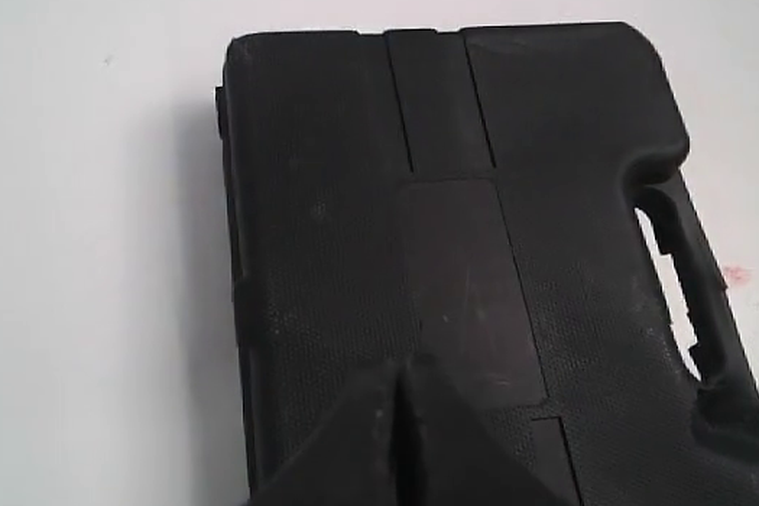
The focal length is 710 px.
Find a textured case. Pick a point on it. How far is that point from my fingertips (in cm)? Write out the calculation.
Where the fingertips would meet: at (403, 436), depth ≈ 12.0 cm
Textured case: at (435, 188), depth ≈ 29.8 cm
Forward = object depth - fingertip depth = 29.8 - 12.0 = 17.8 cm
Right of the fingertips ≈ 1.6 cm
Down from the fingertips ≈ -5.6 cm
Distance = √(forward² + right² + down²) = √(17.8² + 1.6² + (-5.6)²) = 18.7 cm
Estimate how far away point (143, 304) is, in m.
0.317
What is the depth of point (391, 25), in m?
0.400
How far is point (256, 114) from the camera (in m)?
0.298
